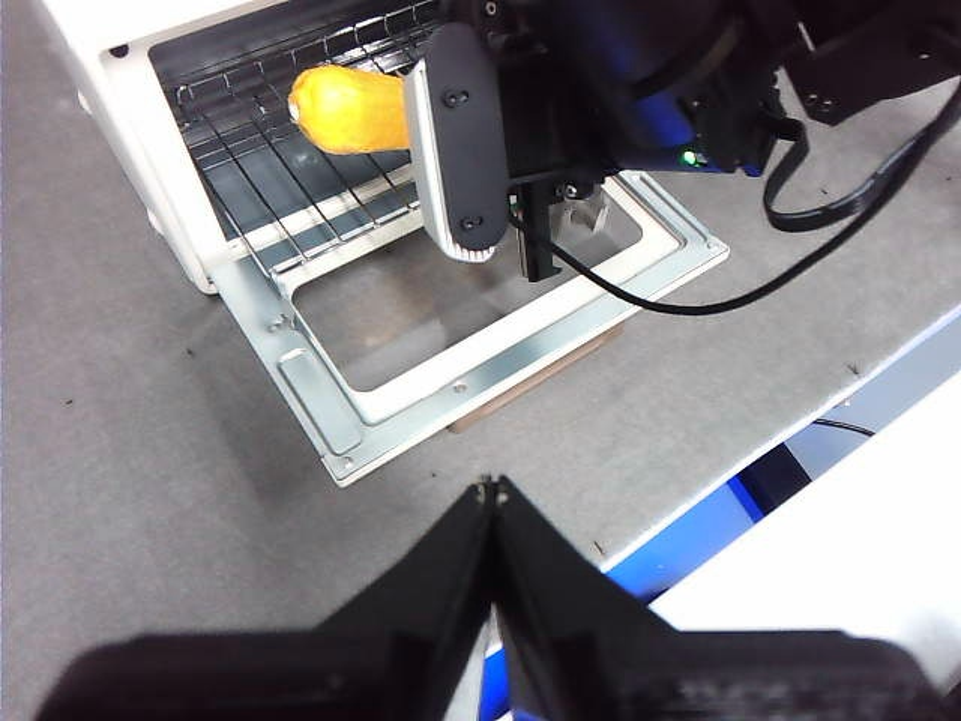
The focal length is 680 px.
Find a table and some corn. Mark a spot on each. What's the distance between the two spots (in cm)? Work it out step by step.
Table: pixel (134, 436), depth ≈ 40.4 cm
Corn: pixel (346, 108), depth ≈ 29.6 cm
Gap in the image plane ≈ 21.3 cm
Depth gap = 40.4 - 29.6 = 10.8 cm
Total distance = √(gap in the image plane² + depth gap²) = √(21.3² + 10.8²) = 23.9 cm
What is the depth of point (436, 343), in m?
0.449
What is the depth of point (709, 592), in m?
0.382
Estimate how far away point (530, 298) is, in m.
0.470
